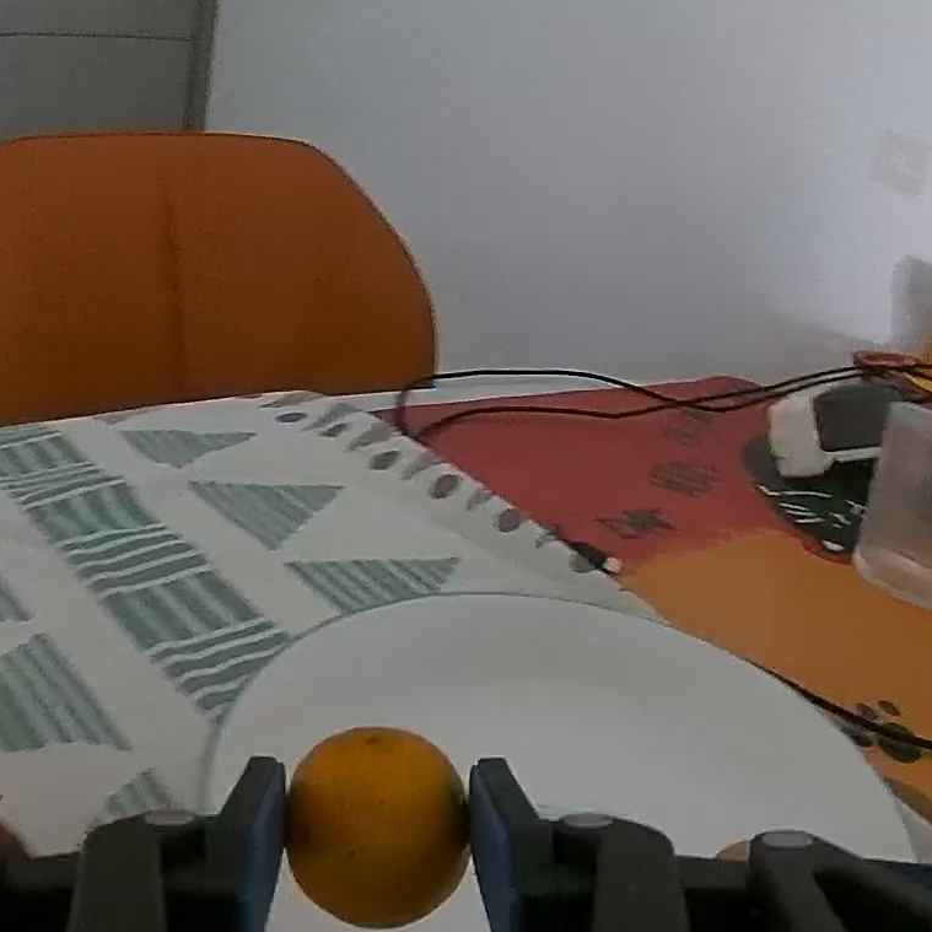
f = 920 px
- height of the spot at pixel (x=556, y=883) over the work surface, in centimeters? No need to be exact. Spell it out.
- thirteen centimetres
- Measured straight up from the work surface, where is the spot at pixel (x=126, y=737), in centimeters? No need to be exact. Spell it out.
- zero centimetres
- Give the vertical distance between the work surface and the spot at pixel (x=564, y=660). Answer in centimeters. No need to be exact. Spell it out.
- three centimetres
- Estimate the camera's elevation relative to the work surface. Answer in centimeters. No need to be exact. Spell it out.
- twenty centimetres
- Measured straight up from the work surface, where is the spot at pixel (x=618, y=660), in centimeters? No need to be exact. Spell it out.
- three centimetres
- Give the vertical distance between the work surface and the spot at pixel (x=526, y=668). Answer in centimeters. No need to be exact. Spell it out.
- two centimetres
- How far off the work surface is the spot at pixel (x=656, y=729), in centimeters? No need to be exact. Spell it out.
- two centimetres
